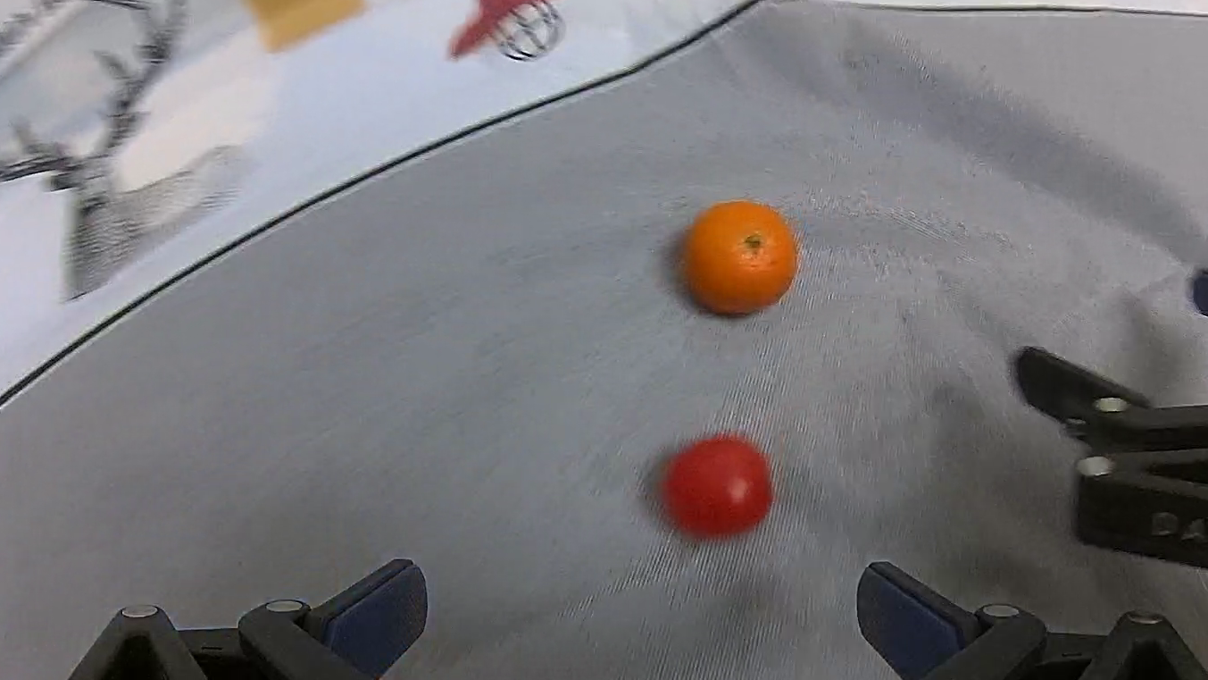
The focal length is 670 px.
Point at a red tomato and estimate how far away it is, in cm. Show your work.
Pixel: (717, 481)
Edges: (663, 493), (769, 479)
Span in the image = sqrt((769 - 663)^2 + (493 - 479)^2) = 107 px
True span ≈ 3.0 cm
Depth = focal length * true span / span in the image = 670 * 3.0 / 107 = 18.8 cm
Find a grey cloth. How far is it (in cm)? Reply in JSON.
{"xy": [454, 368], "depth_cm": 21.4}
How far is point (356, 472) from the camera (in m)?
0.200
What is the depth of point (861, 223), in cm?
23.2
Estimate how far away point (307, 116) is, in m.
0.270
